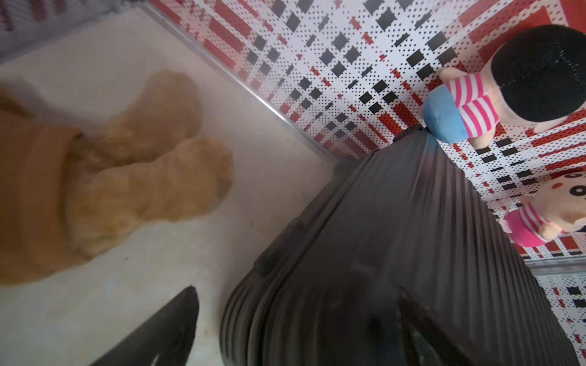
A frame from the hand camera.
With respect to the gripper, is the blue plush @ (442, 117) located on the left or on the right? Right, no doubt.
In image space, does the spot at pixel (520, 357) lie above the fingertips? No.
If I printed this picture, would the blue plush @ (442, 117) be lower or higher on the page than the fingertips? The blue plush @ (442, 117) is higher in the picture.
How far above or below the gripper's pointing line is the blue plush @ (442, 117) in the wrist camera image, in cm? Shift 2.9 centimetres up to line up.
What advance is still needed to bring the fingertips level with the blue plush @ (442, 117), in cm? Around 25.1 centimetres forward.
